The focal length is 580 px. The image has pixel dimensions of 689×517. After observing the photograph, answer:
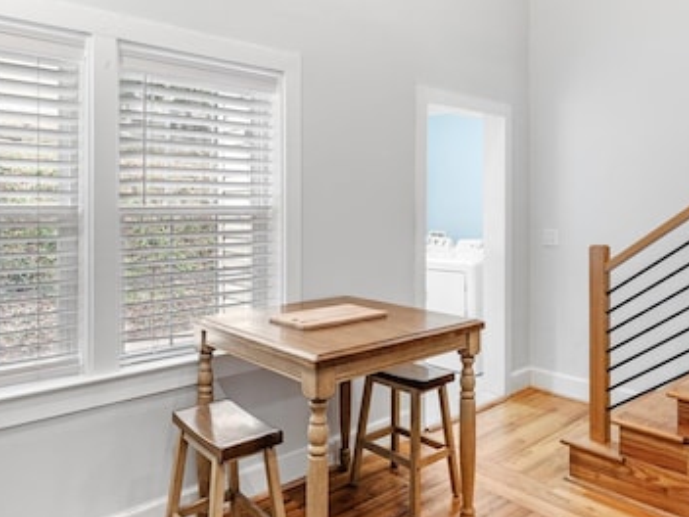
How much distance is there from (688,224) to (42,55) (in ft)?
11.1

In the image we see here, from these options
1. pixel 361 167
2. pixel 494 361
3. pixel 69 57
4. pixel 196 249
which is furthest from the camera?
pixel 494 361

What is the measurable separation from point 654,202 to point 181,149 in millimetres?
2841

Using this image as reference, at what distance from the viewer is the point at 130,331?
233 centimetres

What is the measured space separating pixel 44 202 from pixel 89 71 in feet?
1.65

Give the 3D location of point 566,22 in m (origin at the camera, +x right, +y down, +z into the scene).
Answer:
(1.54, -1.64, 3.83)

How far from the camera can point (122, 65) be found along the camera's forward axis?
7.24 feet

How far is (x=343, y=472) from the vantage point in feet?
9.57

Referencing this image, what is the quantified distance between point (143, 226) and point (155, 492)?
1061 mm

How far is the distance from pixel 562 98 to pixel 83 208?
3.17m

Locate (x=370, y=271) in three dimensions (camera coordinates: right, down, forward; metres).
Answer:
(0.15, 0.06, 3.09)

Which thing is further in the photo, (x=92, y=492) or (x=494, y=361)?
(x=494, y=361)

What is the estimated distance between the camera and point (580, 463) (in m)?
2.79

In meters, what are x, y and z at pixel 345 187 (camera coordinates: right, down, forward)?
(0.01, -0.37, 2.92)

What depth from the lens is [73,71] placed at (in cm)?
211

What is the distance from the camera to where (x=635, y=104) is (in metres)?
3.53

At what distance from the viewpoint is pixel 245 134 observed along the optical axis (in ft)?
8.51

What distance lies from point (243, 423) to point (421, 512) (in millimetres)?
986

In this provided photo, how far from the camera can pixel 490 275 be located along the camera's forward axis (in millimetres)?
4012

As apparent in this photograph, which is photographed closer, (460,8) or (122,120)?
(122,120)

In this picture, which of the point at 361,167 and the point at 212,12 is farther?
the point at 361,167

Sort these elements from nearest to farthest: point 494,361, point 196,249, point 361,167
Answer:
point 196,249
point 361,167
point 494,361

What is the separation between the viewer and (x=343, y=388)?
2.92 m
